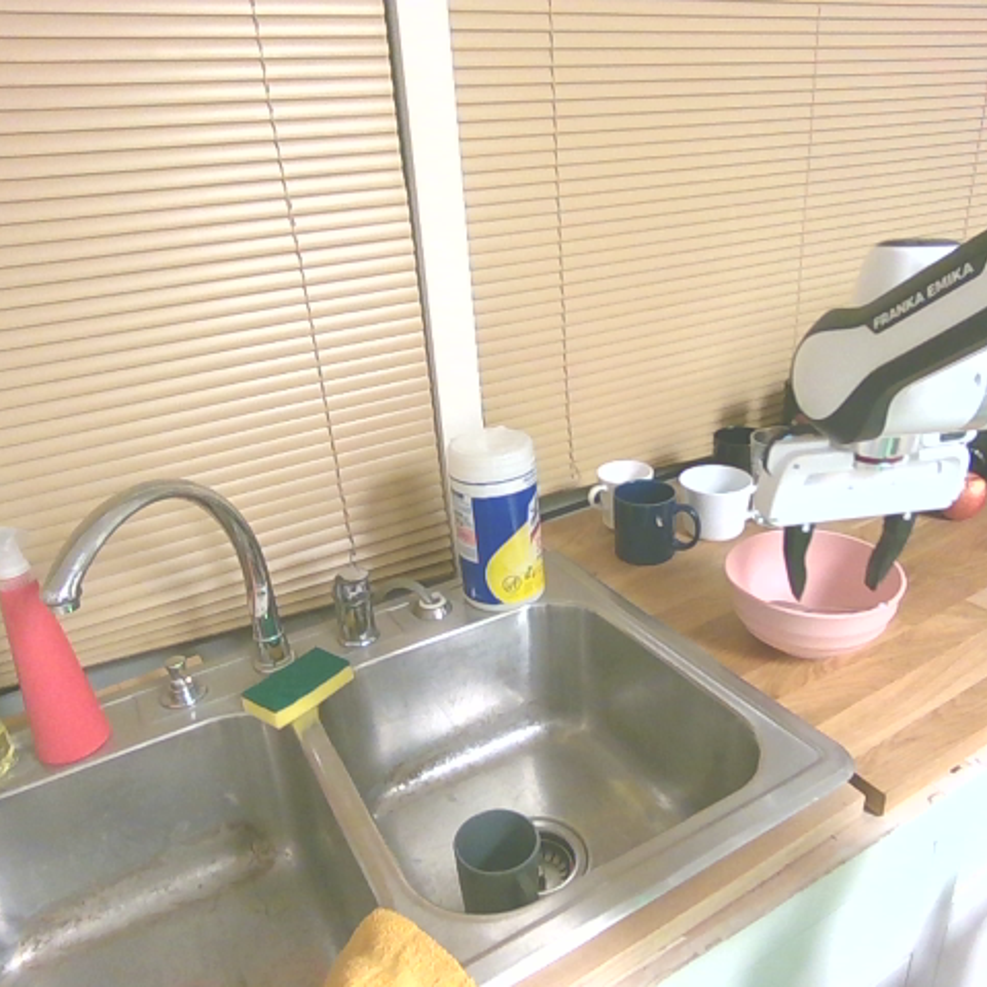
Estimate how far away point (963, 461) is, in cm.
75.4
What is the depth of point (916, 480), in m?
0.76
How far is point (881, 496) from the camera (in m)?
0.76
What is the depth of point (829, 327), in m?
0.59
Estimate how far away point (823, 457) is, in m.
0.73
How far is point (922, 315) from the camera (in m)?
0.51
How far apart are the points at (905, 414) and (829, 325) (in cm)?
8.3
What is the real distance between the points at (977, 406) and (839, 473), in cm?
16.7
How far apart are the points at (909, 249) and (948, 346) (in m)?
0.18
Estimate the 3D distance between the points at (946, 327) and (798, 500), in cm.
27.4
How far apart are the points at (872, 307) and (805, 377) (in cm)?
7.3
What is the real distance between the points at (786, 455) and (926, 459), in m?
0.13
